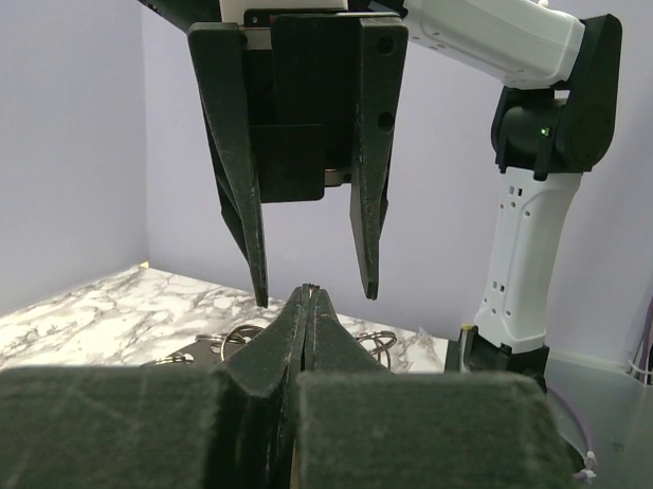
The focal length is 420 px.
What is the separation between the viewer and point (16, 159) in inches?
26.37

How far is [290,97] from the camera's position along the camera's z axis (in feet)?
0.654

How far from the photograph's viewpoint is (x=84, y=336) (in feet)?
2.149

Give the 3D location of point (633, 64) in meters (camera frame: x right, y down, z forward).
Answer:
(0.463, -0.272, 0.617)

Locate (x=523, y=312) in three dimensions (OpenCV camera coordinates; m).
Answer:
(0.207, 0.072, 0.432)

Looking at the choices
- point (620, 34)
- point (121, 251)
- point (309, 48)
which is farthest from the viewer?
point (121, 251)

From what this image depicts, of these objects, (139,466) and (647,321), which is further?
(647,321)

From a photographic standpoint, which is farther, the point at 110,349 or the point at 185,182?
the point at 185,182

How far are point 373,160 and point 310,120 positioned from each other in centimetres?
4.2

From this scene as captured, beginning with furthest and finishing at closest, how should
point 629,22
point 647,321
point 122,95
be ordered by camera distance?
point 122,95 > point 647,321 > point 629,22

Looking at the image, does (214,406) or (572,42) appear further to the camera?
(572,42)

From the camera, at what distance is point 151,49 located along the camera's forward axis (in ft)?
2.864

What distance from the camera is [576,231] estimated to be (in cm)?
69.9

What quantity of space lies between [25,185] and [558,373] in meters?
0.949

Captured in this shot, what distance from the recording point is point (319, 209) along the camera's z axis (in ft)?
2.746

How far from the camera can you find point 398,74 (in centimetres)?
18.4

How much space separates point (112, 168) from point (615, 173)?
3.062ft

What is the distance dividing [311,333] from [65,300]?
0.823m

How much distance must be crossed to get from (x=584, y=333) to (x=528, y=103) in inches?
20.86

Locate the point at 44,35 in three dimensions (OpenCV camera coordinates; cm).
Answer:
(-45.9, -34.1, 67.3)

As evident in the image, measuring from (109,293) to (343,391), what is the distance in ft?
2.927

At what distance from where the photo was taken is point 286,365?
0.264 feet

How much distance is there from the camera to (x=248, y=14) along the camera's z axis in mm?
185
